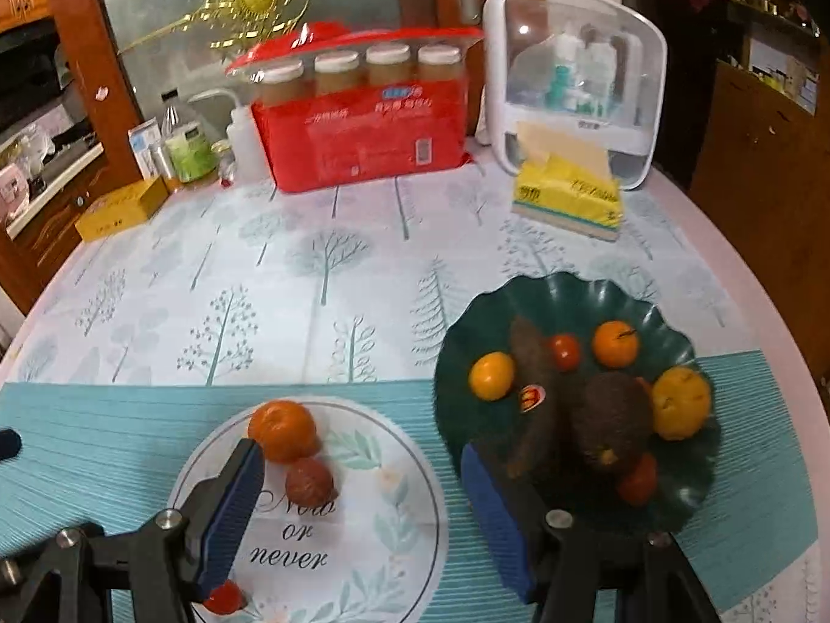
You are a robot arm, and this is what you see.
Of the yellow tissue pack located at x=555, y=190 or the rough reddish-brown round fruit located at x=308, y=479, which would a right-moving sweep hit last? The yellow tissue pack
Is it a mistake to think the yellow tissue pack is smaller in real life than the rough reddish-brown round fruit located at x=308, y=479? Yes
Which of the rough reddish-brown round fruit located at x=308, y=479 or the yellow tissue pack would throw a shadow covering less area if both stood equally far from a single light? The rough reddish-brown round fruit
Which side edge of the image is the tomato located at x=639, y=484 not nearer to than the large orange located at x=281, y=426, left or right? Left
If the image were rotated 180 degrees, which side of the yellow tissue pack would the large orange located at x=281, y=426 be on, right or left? Right
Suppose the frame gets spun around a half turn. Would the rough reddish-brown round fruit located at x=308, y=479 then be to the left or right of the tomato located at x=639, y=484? Right
